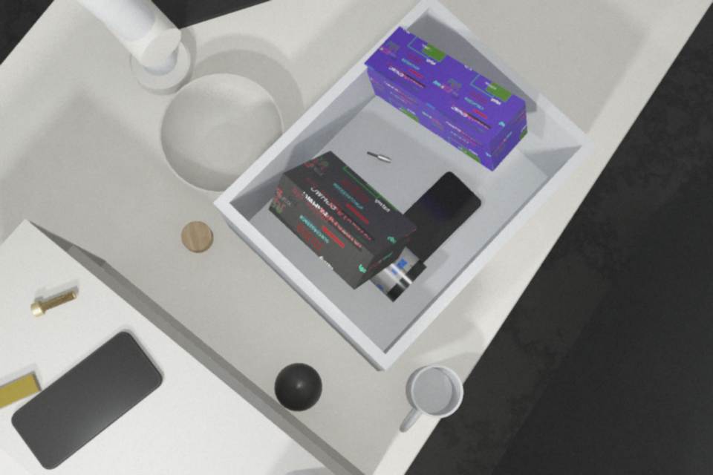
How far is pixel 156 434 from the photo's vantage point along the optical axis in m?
0.82

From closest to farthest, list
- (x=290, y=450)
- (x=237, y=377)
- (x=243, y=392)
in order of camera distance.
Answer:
1. (x=290, y=450)
2. (x=243, y=392)
3. (x=237, y=377)

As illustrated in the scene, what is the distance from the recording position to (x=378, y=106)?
1201 mm

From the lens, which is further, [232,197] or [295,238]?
[295,238]

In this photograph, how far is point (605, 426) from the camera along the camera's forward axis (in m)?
1.50

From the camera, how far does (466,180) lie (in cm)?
118.6

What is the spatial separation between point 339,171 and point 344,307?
0.708 ft

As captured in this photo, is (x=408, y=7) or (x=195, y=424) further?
(x=408, y=7)

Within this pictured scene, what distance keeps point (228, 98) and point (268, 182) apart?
0.17m

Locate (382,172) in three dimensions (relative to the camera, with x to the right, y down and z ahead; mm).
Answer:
(38, -97, 1183)

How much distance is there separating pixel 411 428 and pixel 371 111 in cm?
47.1

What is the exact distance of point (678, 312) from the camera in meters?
1.52

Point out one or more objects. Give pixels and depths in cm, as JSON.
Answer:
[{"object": "ball", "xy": [298, 387], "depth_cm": 106.2}, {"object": "bolt", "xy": [51, 303], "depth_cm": 82.6}]

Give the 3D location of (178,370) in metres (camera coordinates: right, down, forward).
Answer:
(-0.186, 0.140, 0.831)

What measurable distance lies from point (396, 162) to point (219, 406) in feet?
1.66

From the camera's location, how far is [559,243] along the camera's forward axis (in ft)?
7.03

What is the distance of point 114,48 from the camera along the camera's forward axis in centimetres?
120.5

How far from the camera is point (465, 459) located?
2035 millimetres
